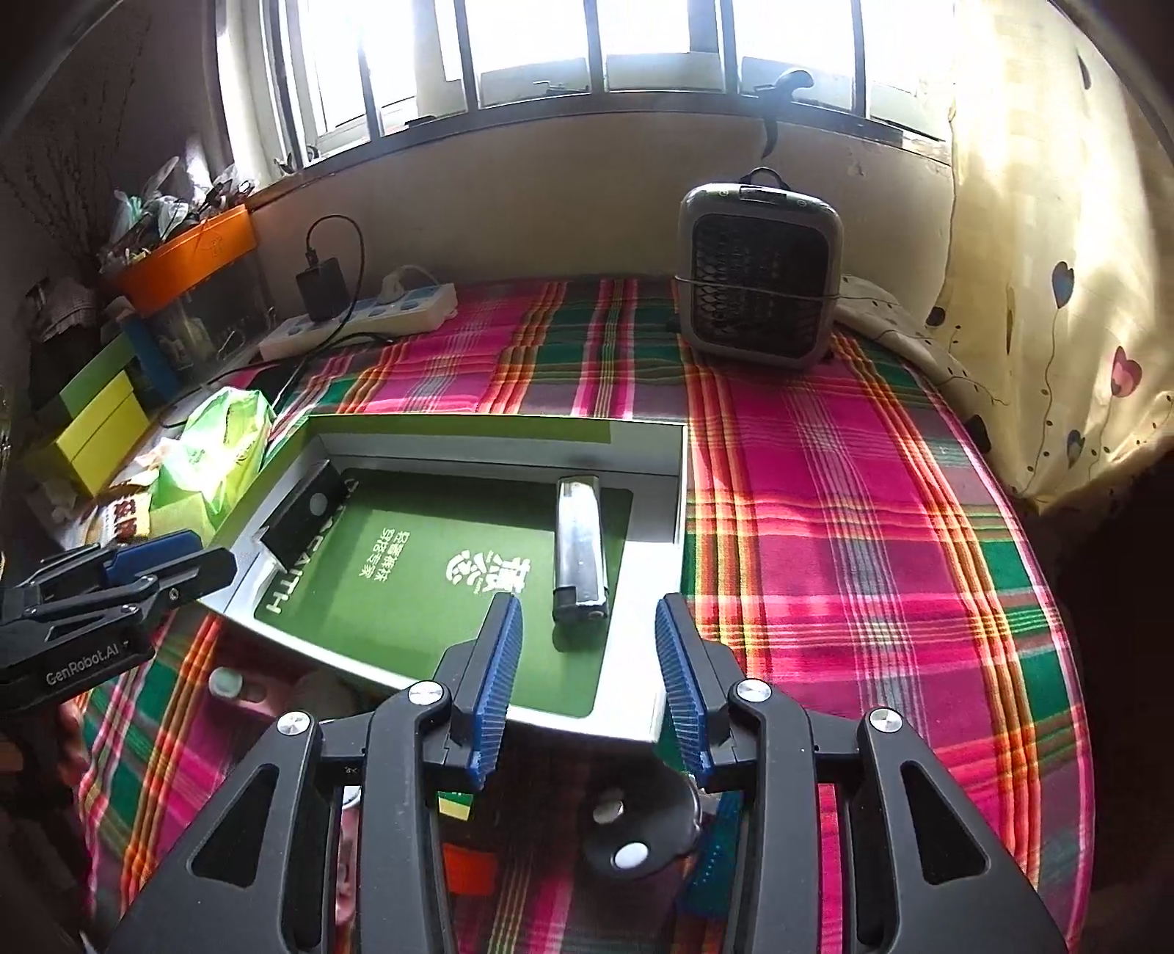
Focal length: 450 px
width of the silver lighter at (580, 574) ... 2.1 cm
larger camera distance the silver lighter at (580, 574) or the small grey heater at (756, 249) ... The small grey heater
